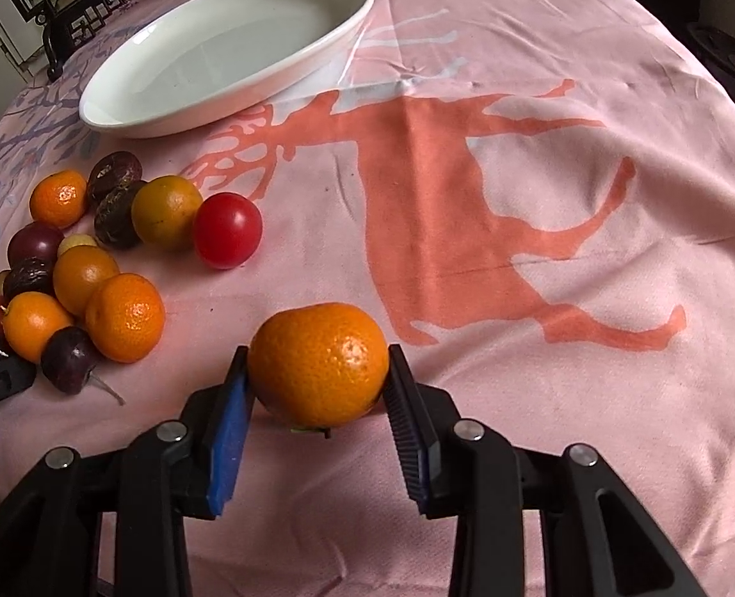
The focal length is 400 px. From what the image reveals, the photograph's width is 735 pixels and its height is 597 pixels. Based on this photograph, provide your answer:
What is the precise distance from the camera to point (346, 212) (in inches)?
6.69

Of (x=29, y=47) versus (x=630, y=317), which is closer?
(x=630, y=317)

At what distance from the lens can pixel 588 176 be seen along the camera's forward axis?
15.2cm

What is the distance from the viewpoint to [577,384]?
0.116 meters

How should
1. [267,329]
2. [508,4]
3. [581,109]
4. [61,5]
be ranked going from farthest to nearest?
[61,5] > [508,4] > [581,109] > [267,329]

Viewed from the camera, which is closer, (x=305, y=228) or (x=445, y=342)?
(x=445, y=342)

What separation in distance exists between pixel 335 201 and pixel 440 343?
8.2 cm

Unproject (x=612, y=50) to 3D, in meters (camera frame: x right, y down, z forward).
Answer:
(0.176, -0.161, 0.192)

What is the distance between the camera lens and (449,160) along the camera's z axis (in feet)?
0.562

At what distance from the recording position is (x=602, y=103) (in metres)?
0.175

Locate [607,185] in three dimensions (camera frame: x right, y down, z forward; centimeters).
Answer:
(11.0, -4.7, 14.8)

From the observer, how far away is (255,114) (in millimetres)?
215

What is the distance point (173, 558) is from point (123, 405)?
0.120m

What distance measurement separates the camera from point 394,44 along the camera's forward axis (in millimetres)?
230

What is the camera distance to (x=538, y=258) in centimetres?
14.3

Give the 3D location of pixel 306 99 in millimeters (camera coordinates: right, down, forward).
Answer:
(-35, -119, 213)

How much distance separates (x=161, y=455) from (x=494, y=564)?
0.063 metres

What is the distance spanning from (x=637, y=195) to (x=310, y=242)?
150 millimetres

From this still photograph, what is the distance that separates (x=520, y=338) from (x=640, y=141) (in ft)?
0.419

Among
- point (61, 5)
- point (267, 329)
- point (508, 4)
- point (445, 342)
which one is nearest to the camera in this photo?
point (267, 329)

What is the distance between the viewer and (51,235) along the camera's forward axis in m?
0.170

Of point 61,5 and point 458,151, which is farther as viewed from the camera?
point 61,5

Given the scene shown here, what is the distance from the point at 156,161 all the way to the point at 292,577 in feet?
0.783
